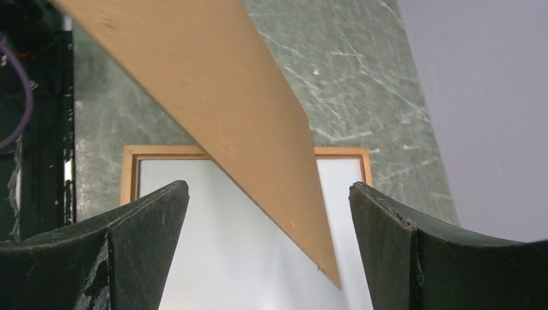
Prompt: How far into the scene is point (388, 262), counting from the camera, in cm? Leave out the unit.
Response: 9.7

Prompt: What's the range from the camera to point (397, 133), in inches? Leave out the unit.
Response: 23.9

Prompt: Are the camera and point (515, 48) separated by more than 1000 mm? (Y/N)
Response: N

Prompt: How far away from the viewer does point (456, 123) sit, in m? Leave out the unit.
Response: 0.592

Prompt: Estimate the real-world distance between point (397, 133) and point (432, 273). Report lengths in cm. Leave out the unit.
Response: 58.5

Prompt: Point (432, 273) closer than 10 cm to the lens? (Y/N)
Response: Y

